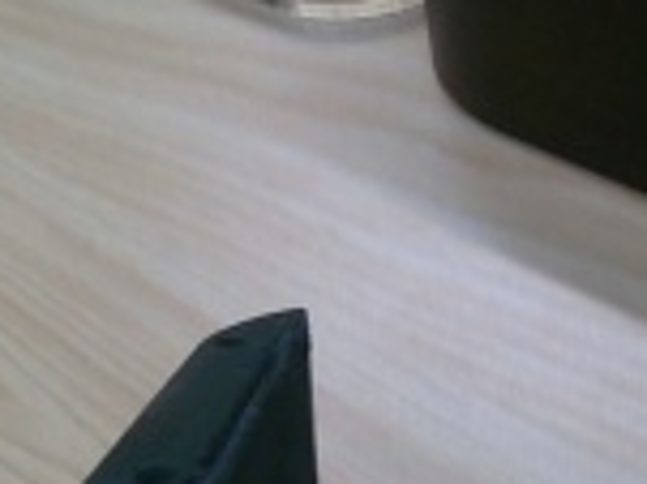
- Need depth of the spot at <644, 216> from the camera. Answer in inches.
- Around 8.2in.
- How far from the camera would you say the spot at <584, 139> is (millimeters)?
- It's about 211mm away.
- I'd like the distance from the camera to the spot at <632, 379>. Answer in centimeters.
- It's roughly 18.2cm from the lens.
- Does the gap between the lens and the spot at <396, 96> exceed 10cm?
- Yes
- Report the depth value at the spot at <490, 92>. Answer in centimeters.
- Close to 22.4cm.
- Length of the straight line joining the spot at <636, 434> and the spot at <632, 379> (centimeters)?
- It comes to 1.3cm.
